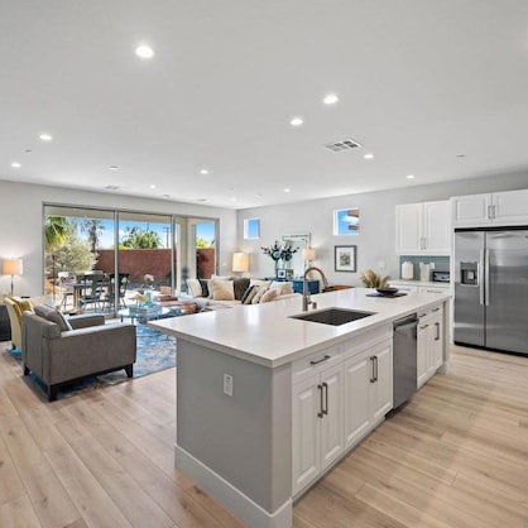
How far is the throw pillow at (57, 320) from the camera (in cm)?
359.0
